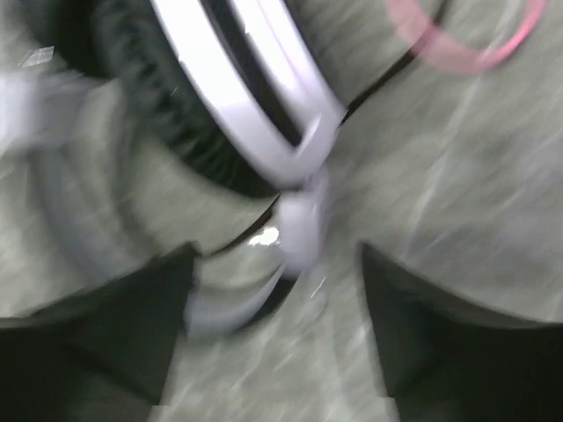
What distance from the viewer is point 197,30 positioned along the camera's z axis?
0.10m

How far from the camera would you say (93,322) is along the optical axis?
74mm

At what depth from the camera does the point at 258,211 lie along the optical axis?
202 mm

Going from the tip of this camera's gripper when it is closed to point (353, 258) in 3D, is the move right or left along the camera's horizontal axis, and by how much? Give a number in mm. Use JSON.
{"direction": "right", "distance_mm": 41}

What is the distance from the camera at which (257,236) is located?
0.20m

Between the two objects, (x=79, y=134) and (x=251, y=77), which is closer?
(x=251, y=77)

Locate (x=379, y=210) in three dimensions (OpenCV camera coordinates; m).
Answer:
(0.049, 0.001, 0.183)

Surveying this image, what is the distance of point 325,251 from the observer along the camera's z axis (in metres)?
0.20

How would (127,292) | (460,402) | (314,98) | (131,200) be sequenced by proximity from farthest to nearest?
(131,200) → (314,98) → (127,292) → (460,402)

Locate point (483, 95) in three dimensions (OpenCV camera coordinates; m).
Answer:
(0.091, -0.053, 0.160)

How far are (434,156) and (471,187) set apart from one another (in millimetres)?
23

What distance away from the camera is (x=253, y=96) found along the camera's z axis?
0.11m

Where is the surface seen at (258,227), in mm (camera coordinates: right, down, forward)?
(-18, 11, 204)

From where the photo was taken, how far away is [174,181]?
21.3cm

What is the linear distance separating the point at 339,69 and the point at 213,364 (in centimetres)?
20.1

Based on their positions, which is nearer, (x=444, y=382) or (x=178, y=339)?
(x=444, y=382)

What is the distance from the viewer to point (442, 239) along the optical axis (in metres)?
0.18

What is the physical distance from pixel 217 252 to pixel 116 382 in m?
0.13

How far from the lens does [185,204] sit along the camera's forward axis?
214 millimetres

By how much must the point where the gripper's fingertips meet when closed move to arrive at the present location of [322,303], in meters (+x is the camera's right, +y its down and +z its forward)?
(0.025, 0.037, 0.054)

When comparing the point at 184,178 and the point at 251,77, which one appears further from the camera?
the point at 184,178

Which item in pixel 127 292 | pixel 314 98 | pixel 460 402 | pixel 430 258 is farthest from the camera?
pixel 430 258

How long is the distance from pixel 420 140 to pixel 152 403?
0.16 metres

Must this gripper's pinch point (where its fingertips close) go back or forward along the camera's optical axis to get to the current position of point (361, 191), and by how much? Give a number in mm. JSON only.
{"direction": "forward", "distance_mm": 35}

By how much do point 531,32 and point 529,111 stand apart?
0.109ft

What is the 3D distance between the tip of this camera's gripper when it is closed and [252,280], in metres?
0.07

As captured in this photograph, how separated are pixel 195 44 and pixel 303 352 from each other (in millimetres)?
181
